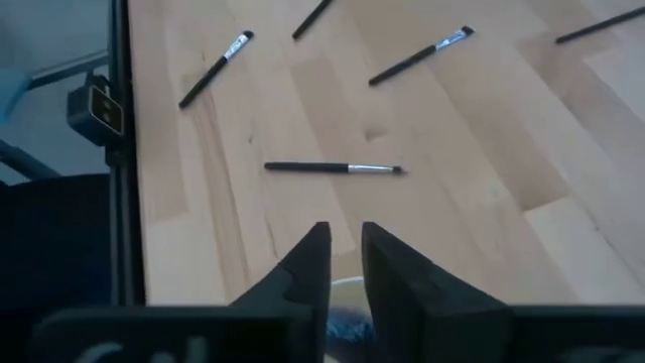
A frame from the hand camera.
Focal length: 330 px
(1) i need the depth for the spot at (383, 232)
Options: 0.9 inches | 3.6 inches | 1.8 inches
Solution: 3.6 inches
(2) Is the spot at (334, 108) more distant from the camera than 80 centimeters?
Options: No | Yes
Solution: No
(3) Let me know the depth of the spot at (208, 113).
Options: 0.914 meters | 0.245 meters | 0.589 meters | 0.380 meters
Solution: 0.380 meters
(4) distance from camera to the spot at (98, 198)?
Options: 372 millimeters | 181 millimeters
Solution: 372 millimeters
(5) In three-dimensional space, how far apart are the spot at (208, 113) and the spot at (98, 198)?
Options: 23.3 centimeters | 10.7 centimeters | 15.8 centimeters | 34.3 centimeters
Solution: 15.8 centimeters
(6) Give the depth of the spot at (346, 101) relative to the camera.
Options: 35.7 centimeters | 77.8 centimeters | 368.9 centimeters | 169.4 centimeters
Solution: 35.7 centimeters
